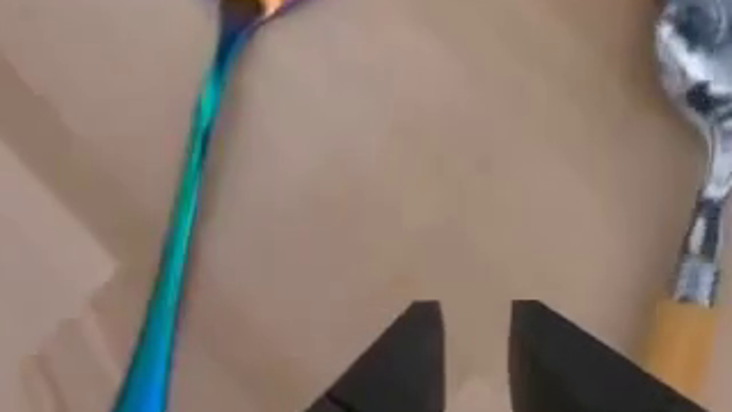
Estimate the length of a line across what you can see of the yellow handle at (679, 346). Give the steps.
Physical size ≈ 1.4 cm
Edges: (648, 337), (710, 355)
Size in pixels = √((710 − 648)² + (355 − 337)²) = 65 px
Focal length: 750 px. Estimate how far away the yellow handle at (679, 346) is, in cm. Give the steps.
Distance = focal length × physical size / size in pixels = 750 × 1.4 / 65 = 16.2 cm
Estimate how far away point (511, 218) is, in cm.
17.7
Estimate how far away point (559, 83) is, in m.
0.17
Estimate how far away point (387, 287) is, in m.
0.18
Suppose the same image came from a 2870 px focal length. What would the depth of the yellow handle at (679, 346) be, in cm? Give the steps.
Distance = focal length × physical size / size in pixels = 2870 × 1.4 / 65 = 61.8 cm
